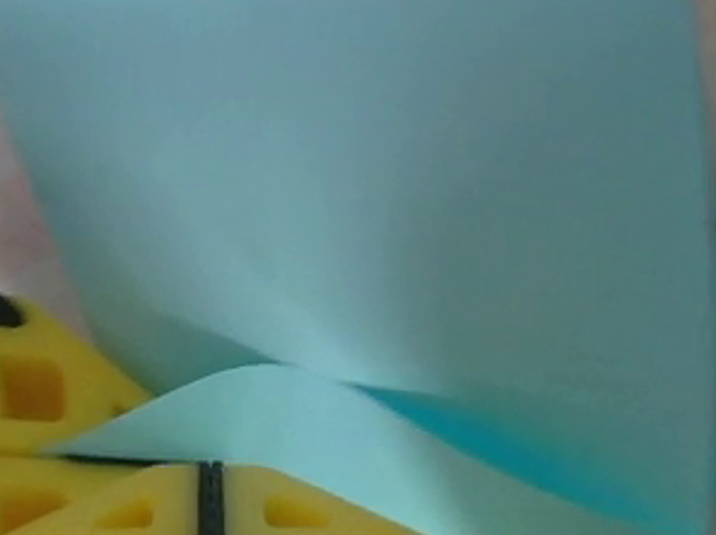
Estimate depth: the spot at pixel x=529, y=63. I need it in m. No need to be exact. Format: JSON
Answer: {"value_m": 0.08}
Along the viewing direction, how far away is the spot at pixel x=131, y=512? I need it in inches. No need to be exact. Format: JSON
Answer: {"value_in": 3}
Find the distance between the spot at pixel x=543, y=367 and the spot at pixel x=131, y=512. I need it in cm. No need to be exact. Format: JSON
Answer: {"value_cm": 4}
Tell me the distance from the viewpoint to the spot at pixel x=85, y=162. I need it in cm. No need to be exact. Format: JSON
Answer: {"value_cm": 14}
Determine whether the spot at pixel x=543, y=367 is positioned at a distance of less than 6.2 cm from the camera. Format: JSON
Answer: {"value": false}
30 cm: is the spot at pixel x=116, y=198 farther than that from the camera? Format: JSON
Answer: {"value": false}
